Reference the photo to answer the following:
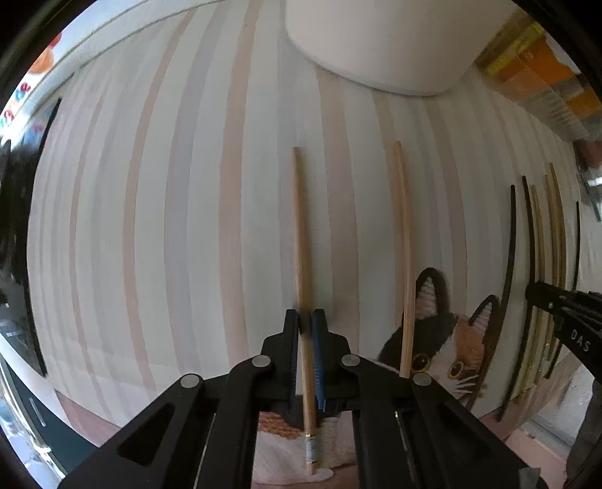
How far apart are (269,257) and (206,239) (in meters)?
0.039

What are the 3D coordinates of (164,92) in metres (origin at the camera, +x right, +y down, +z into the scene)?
(-0.107, -0.124, 0.122)

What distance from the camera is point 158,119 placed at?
0.402 feet

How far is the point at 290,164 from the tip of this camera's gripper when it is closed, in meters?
0.086

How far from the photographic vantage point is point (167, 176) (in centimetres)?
12.4

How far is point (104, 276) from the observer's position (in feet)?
0.400

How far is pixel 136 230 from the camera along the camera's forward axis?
4.87 inches

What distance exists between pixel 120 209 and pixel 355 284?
0.166 metres

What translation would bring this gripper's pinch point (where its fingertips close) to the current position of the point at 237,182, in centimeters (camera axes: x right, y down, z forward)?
(-3.8, -7.6, -0.4)

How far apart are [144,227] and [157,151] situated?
53 mm

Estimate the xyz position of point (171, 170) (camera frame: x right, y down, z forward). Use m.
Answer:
(-0.084, -0.053, 0.124)

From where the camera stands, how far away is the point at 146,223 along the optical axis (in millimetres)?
124

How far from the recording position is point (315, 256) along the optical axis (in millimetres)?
129

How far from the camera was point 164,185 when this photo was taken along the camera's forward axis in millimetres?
124

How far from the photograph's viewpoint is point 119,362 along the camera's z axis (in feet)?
0.400

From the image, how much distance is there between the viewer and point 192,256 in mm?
125

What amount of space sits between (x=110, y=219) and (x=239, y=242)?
10.5 cm

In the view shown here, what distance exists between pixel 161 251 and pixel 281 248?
0.075 m

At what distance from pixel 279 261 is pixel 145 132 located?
0.450ft

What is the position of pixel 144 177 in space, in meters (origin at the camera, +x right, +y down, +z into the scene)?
(-0.107, -0.051, 0.123)
